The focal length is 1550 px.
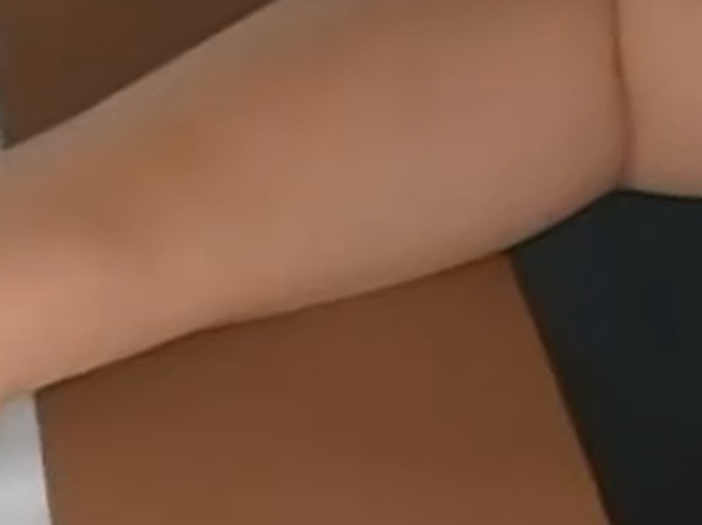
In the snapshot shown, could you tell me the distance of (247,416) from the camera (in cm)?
37.0

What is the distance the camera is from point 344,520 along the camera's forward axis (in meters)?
0.358

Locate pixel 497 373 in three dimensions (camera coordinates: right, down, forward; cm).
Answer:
(3.6, 2.7, 38.1)

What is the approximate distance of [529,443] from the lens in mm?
372

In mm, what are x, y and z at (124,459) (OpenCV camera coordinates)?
(-53, 46, 358)

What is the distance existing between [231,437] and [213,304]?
0.124 ft

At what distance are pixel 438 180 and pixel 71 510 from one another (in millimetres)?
112

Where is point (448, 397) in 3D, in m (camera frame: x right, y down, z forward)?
(0.024, 0.033, 0.378)

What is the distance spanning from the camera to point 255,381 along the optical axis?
14.74 inches

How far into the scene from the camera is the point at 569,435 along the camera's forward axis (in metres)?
0.373

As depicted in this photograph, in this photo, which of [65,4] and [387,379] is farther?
[65,4]

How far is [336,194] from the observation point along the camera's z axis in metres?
0.349

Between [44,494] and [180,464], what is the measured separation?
0.108 ft

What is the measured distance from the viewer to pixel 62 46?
17.23 inches

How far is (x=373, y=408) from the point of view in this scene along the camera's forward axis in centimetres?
37.6

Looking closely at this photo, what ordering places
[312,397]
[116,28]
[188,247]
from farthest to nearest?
1. [116,28]
2. [312,397]
3. [188,247]

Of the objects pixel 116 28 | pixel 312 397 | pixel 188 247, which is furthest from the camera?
pixel 116 28

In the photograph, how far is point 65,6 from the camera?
1.461ft

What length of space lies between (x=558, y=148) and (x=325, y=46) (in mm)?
60

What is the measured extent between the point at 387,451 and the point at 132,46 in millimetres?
144

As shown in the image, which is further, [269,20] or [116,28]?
[116,28]

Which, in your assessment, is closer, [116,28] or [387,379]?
[387,379]
